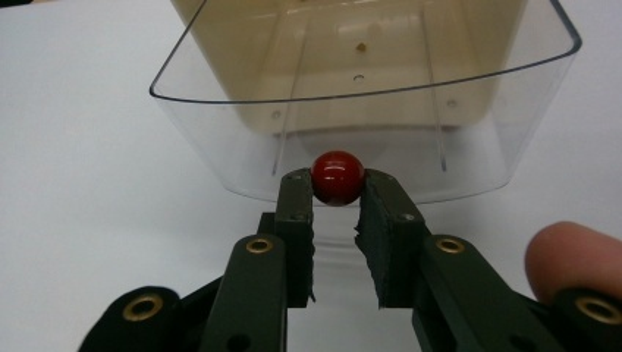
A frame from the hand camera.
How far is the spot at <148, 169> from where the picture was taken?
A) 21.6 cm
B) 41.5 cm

A)

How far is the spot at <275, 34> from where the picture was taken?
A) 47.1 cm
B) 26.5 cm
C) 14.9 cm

B)

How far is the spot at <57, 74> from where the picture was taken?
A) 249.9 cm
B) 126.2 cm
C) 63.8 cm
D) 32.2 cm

D)

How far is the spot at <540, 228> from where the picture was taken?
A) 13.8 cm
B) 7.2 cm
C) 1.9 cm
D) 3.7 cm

A)

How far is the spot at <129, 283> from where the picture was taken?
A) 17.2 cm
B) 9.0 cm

A)

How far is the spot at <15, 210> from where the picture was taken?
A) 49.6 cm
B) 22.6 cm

B)

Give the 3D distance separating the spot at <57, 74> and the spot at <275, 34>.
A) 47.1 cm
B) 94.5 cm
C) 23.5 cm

C)

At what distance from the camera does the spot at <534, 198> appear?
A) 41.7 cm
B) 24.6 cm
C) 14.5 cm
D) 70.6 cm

C)

